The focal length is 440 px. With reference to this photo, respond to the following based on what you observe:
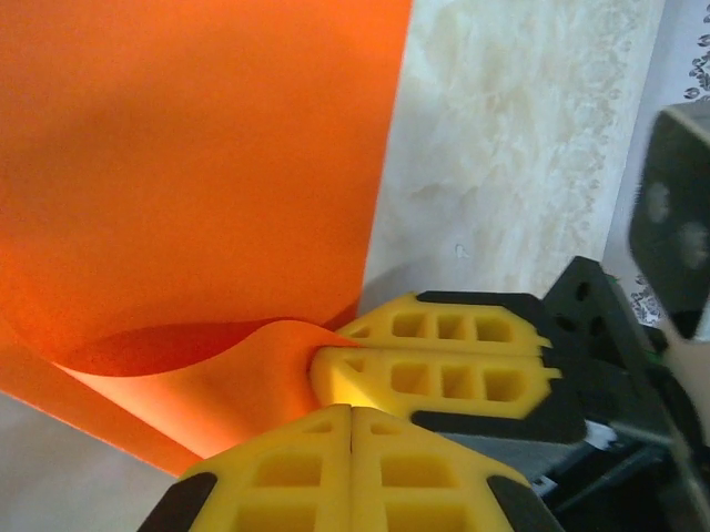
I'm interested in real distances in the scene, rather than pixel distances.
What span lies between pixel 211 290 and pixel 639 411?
0.347ft

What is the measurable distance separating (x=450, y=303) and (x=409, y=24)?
8.8 centimetres

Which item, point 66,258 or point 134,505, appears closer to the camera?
point 66,258

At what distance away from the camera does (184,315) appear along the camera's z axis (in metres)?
0.096

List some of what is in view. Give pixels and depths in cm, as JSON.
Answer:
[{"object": "sheet", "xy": [200, 166], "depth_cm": 9.1}]

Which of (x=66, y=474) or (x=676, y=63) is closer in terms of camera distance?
(x=66, y=474)

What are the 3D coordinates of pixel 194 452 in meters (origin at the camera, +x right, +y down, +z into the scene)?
(-0.037, 0.044, 0.104)

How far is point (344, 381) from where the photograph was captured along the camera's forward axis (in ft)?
0.376

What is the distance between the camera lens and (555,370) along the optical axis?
11.2cm

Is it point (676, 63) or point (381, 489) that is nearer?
point (381, 489)

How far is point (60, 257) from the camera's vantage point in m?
0.075

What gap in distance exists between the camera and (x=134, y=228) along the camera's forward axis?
84 millimetres

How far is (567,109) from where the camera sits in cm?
28.7

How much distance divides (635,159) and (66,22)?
65.1 centimetres

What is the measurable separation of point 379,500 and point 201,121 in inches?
3.03

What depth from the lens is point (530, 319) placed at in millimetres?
128

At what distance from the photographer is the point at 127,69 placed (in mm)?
76

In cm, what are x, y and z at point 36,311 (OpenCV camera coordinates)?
(-5.3, 0.7, 7.3)
